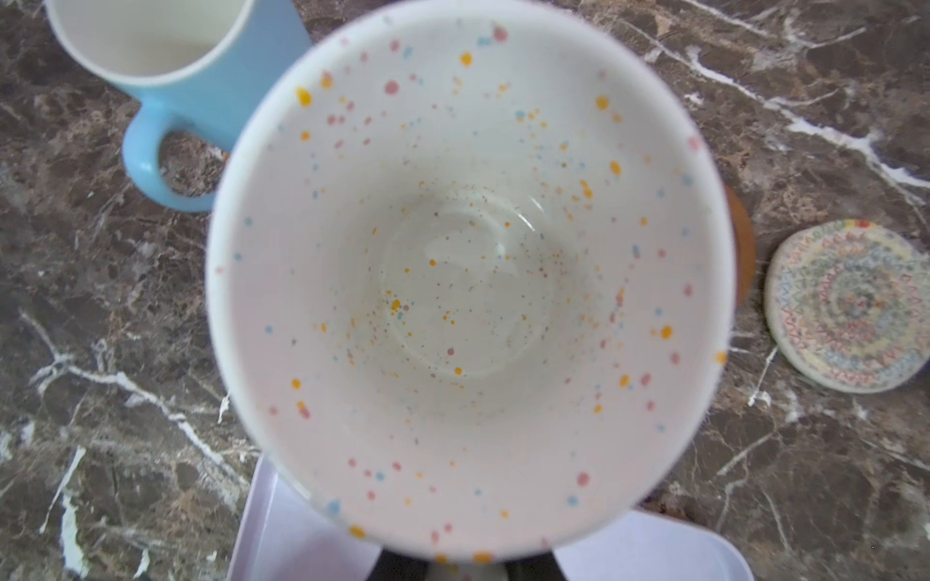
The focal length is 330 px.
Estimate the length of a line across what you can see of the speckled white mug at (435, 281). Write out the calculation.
Physical size ≈ 9.0 cm
Endpoints: (207, 281), (733, 281)
Apparent size = 733 - 207 = 526 px
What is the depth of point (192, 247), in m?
0.230
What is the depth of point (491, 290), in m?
0.137
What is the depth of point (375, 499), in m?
0.060
